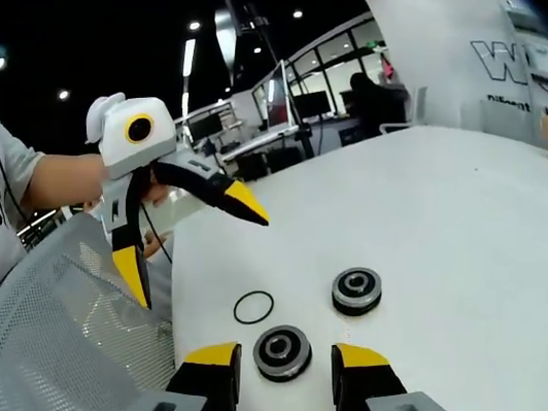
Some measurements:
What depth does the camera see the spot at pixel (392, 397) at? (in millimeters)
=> 38
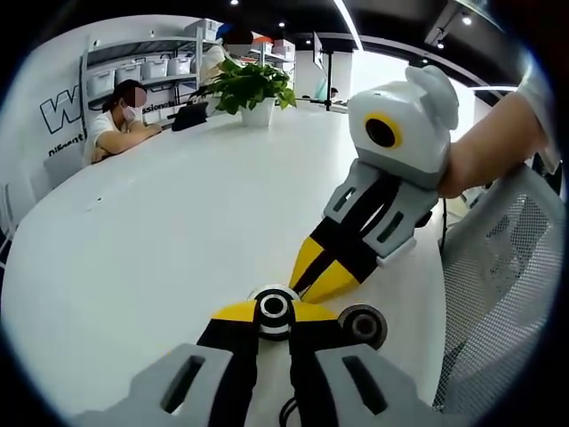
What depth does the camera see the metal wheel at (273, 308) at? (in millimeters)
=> 117
